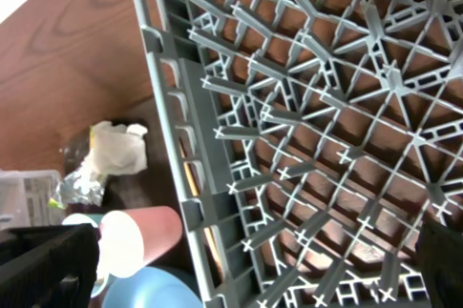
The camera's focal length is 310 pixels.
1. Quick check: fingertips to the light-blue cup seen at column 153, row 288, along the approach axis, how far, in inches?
9.1
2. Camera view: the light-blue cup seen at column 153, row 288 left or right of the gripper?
left
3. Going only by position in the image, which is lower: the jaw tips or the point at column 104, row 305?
the point at column 104, row 305
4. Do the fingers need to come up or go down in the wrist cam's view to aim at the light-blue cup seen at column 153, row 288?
down
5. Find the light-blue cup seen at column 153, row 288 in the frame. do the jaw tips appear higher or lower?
higher
